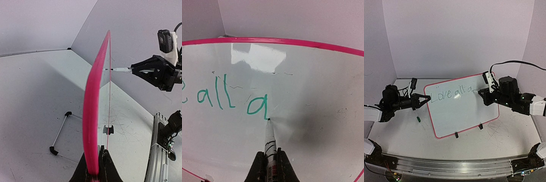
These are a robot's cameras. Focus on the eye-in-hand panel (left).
[INFO] gripper tip distance to the thin stand rod at x=59, y=133: 10.7 inches
